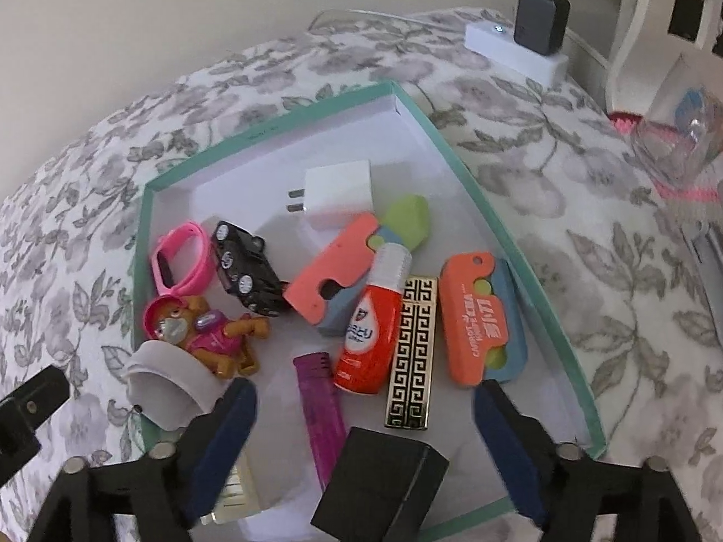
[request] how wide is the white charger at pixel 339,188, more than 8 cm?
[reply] No.
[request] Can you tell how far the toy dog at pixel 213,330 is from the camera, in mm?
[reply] The camera is 184 mm from the toy dog at pixel 213,330.
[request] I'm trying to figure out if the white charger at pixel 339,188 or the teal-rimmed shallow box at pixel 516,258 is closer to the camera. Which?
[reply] I'd say the teal-rimmed shallow box.
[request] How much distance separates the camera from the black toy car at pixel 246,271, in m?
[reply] About 0.187 m.
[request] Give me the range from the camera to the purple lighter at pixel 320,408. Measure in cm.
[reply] It's roughly 17.1 cm from the lens.
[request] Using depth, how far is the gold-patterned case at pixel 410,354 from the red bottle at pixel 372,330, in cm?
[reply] They're about 2.4 cm apart.
